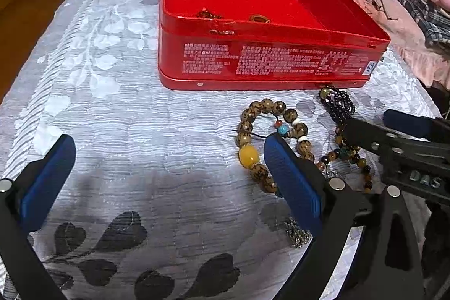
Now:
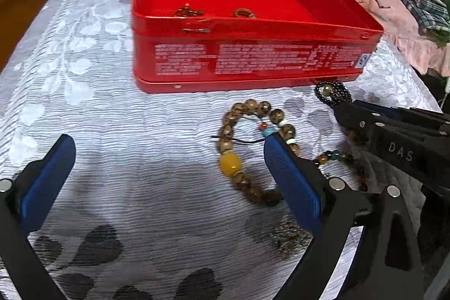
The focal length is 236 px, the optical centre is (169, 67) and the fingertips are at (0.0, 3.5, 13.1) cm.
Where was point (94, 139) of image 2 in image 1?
[120, 130]
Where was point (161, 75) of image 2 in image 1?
[186, 72]
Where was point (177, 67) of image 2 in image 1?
[201, 66]
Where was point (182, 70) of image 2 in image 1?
[206, 69]
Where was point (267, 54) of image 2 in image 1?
[283, 57]
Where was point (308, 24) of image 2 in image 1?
[319, 31]
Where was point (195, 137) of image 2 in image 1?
[215, 132]
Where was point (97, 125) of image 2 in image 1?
[123, 117]
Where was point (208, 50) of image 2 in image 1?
[231, 51]
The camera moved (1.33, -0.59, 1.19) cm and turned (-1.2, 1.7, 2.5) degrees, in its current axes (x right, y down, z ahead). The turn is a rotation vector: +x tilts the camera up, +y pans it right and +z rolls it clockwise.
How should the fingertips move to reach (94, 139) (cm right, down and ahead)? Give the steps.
Match in image 1: (120, 130)
Lens distortion: too large to triangulate
Estimated depth: about 15.2 cm
Right of the camera: about -5.2 cm
Down from the camera: about 4.9 cm
Offset = (right, down, depth) - fingertips = (-5.2, 4.9, 15.2) - (0.0, 3.5, 13.1) = (-5.2, 1.4, 2.1) cm
Between the fingers? no
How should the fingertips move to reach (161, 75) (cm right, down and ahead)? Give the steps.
Match in image 1: (186, 72)
Lens distortion: small
Without the rotation = (186, 72) rotated by (1.2, -1.7, -2.5) degrees = (179, 66)
Parallax in x = 179 - 161 = 18 px
Pixels from centre = 179 - 169 = 10 px
Depth = (focal length * move right - pixels from centre * move ahead) / parallax = (236 * 1.33 - 10 * 1.19) / 18 = (313.88 - 11.9) / 18 = 301.98 / 18 = 16.8 cm
Right of the camera = (x - centre x) * depth / focal length = (161 - 169) * 16.8 / 236 = -0.6 cm
Down from the camera = (y - centre y) * depth / focal length = (75 - 67) * 16.8 / 236 = 0.6 cm
Offset = (right, down, depth) - fingertips = (-0.6, 0.6, 16.8) - (0.0, 3.5, 13.1) = (-0.6, -2.9, 3.7) cm
Between the fingers? no
